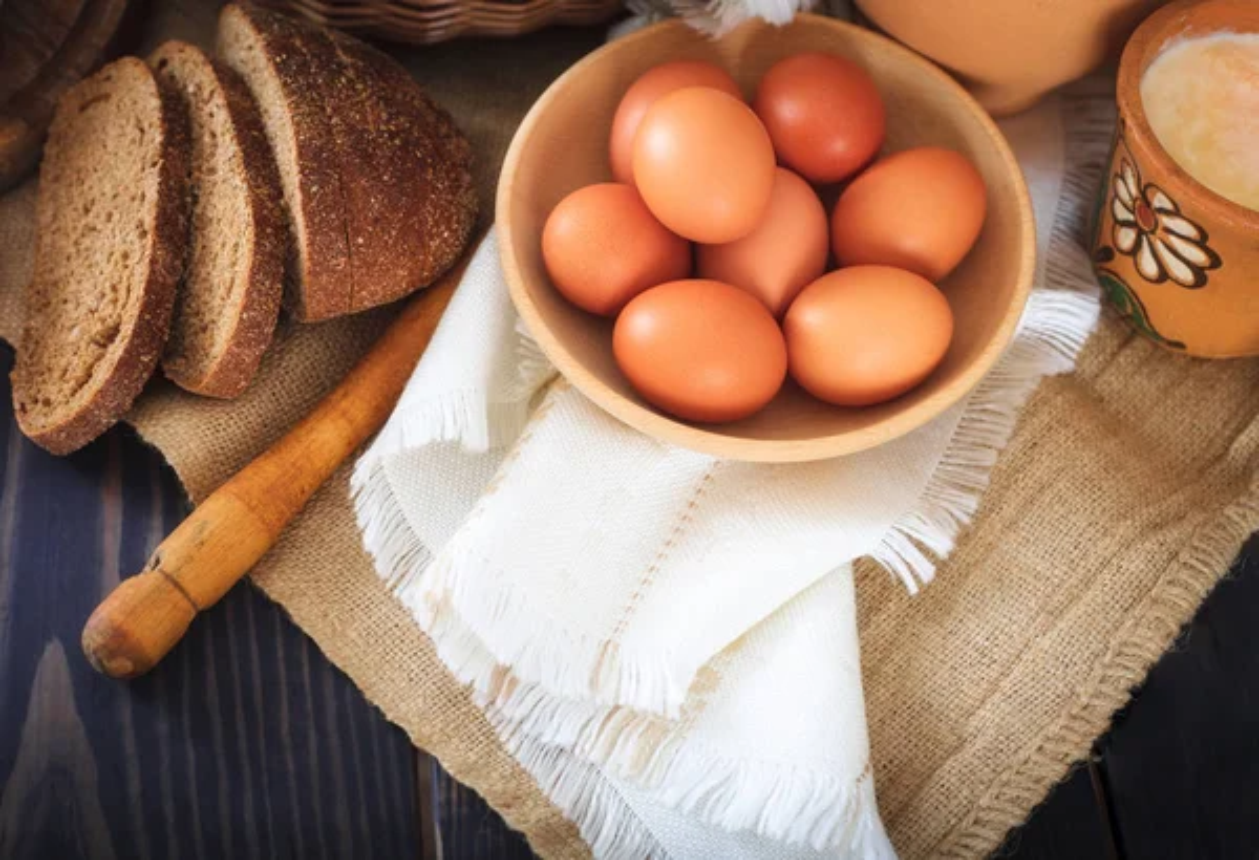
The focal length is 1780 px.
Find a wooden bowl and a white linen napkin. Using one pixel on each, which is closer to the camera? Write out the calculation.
Wooden bowl: pixel (750, 53), depth ≈ 65.4 cm
White linen napkin: pixel (680, 569), depth ≈ 59.3 cm
Compare the depths: 59.3 < 65.4
Closer: white linen napkin
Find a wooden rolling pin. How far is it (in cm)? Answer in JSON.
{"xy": [257, 500], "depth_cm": 60.0}
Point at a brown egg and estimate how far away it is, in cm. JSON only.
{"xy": [701, 351], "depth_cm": 56.5}
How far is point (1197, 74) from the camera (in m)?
0.61
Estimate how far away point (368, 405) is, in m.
0.63
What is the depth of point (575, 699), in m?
0.59
